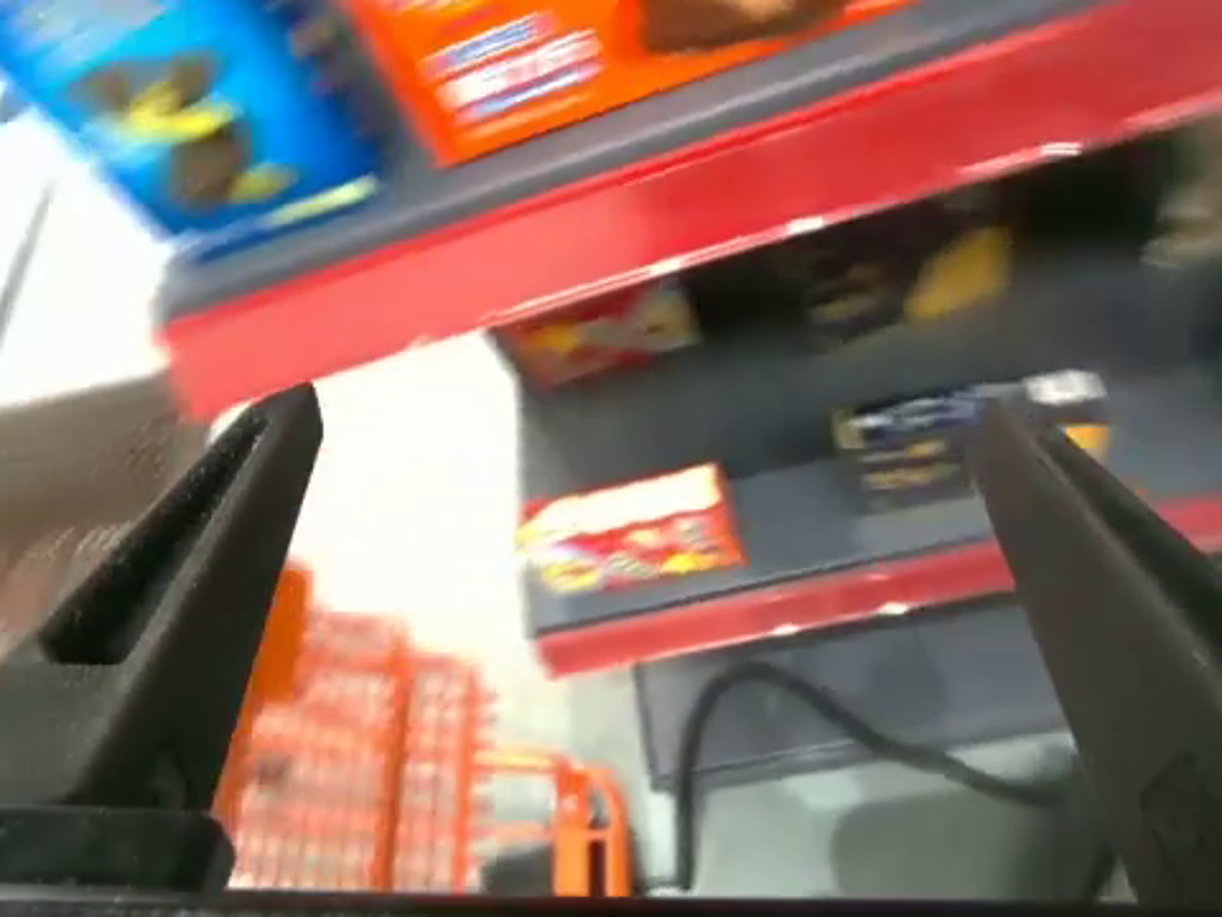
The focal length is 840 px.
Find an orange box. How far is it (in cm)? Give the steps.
Pixel: (619, 536)
Opposite edges: (524, 558), (728, 512)
Span in pixels = sqrt((728 - 524)^2 + (558 - 512)^2) = 209 px
Actual span: about 16.8 cm
Depth = focal length * actual span / span in pixels = 840 * 16.8 / 209 = 67.5 cm
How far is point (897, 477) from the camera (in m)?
0.64
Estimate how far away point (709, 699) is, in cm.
118.1
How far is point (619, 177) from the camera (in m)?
0.29
